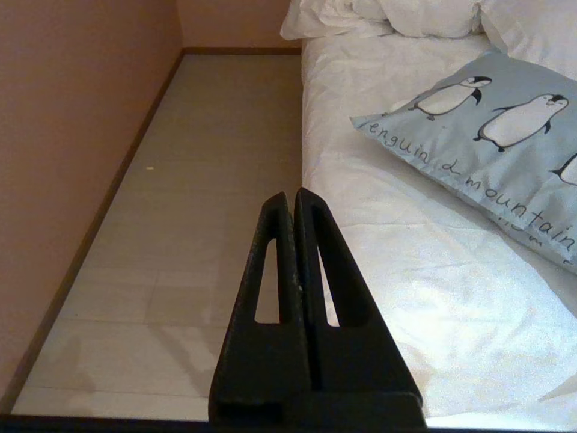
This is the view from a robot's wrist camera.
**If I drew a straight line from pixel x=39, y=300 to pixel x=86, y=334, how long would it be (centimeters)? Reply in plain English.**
Roughly 16.0 cm.

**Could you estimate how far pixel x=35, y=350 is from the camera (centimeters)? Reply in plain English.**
About 100.4 cm from the camera.

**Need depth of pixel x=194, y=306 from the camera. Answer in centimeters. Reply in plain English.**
115.8 cm from the camera.

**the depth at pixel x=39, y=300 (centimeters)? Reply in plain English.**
Pixel x=39, y=300 sits about 102.8 cm away.

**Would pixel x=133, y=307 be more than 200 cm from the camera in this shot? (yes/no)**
No

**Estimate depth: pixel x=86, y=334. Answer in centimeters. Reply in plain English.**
Depth: 108.0 cm.

